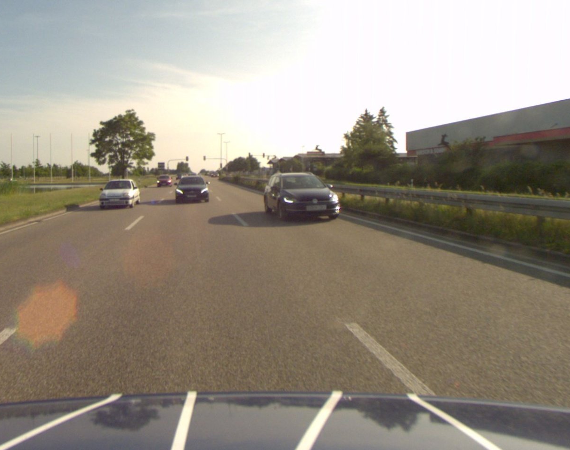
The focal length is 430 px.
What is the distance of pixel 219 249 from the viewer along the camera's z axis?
9312 mm

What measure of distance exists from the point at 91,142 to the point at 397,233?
219ft

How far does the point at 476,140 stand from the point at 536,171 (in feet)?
43.1

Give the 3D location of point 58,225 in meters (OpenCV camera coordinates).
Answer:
(-7.95, 0.06, 13.74)

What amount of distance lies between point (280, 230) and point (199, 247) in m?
3.27

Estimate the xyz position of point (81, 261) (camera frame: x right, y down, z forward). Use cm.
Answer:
(-407, 75, 797)

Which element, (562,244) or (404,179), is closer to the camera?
(562,244)

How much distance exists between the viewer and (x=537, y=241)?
27.6 feet

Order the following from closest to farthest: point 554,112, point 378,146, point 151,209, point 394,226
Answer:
point 394,226 < point 151,209 < point 554,112 < point 378,146

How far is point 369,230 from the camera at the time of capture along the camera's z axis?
39.9 ft

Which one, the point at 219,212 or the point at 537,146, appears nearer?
the point at 219,212

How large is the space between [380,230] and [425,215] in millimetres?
1115

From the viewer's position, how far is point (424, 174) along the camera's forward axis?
58.1 m

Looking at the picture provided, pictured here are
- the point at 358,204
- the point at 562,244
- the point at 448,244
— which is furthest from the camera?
the point at 358,204

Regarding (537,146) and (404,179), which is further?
(404,179)

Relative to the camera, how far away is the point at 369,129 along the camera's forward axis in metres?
80.9

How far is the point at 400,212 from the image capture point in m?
12.8

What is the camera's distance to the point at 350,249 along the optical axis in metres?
9.49

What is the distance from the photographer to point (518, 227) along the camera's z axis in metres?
9.39

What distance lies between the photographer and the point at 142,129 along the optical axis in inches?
2669

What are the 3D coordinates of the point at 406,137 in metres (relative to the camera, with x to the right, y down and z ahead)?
(20.77, -16.19, 83.07)

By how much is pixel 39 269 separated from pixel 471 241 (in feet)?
27.4

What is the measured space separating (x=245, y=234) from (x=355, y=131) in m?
73.7
